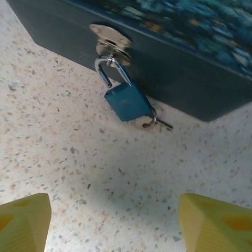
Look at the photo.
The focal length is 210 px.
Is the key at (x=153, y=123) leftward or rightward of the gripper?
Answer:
Right.
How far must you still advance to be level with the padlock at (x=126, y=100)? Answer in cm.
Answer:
6.2 centimetres.
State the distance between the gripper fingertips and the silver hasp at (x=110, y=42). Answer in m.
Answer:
0.083 metres.
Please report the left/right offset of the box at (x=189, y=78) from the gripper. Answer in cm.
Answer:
Right 4.0 centimetres.
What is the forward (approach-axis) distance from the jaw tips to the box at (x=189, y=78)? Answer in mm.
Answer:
42 millimetres.
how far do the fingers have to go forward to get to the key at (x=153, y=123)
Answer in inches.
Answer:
2.9 inches.
